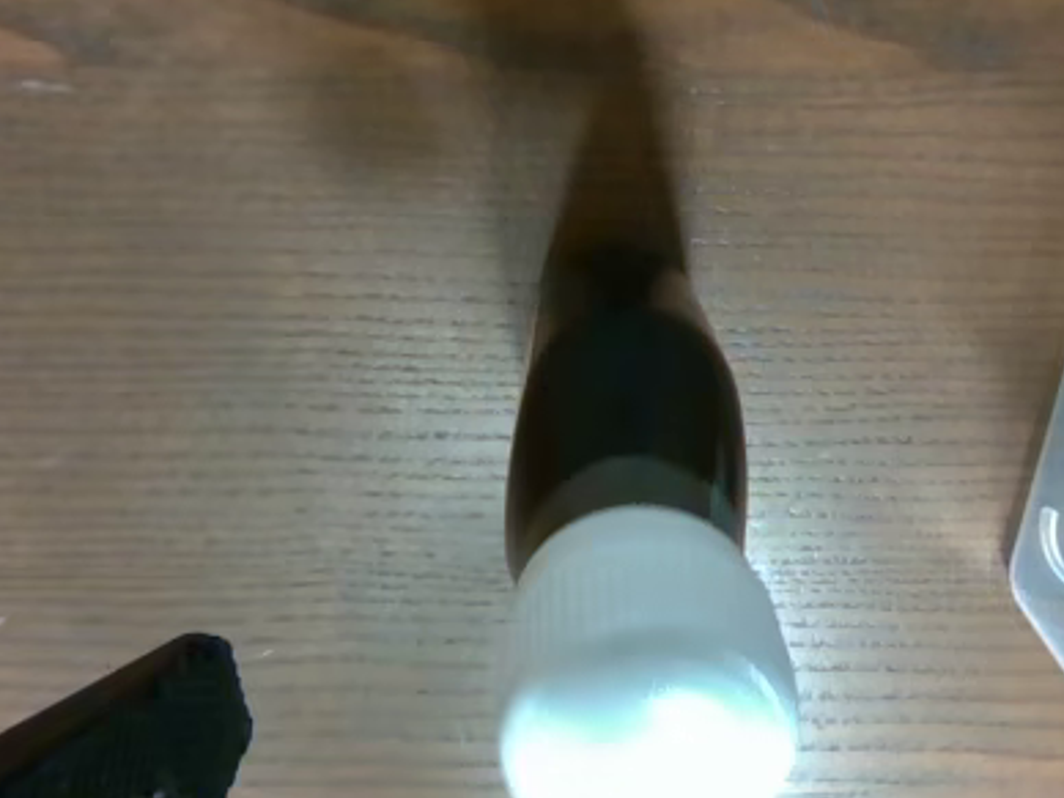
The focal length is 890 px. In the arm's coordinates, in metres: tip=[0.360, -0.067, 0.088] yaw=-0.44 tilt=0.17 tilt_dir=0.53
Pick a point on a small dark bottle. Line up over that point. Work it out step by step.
Small dark bottle: pixel (645, 662)
Where the gripper would land: (634, 676)
Offset right in the image ≈ -0.001 m
Offset up in the image ≈ 0.011 m
Image right, in the arm's axes = (cos(yaw), sin(yaw)) = (cos(-0.44), sin(-0.44)) = (0.905, -0.426)
Image up, in the arm's axes = (-sin(yaw), cos(yaw)) = (0.426, 0.905)
Move = offset right × image right + offset up × image up = -0.001 × (0.905, -0.426) + 0.011 × (0.426, 0.905) = (0.004, 0.010) m
Goal = tip + move = (0.360, -0.067) + (0.004, 0.010) = (0.364, -0.057) m
Length of the move = √(0.004² + 0.010²) = 0.011 m
Lined up already (within 0.02 m)? 0.011 < 0.02, so yes
